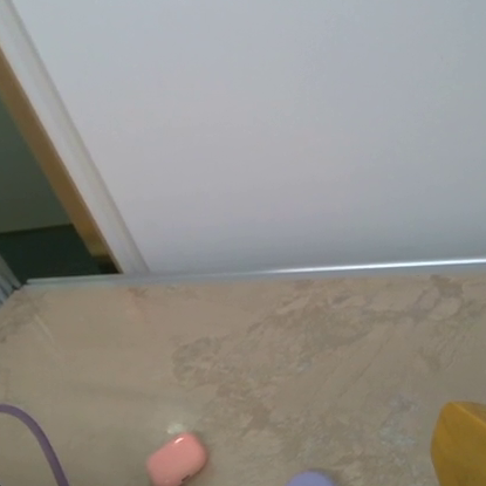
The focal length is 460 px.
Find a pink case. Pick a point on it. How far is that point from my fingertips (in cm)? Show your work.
Where the fingertips would meet: at (200, 422), depth ≈ 9.4 cm
Pink case: at (180, 458), depth ≈ 46.0 cm
Forward = object depth - fingertip depth = 46.0 - 9.4 = 36.6 cm
Right of the fingertips ≈ -1.7 cm
Down from the fingertips ≈ 16.9 cm
Straight-line distance = sqrt(forward^2 + right^2 + down^2) = sqrt(36.6^2 + (-1.7)^2 + 16.9^2) = 40.3 cm
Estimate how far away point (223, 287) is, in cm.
69.9
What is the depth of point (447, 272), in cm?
56.2
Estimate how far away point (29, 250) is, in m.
3.274
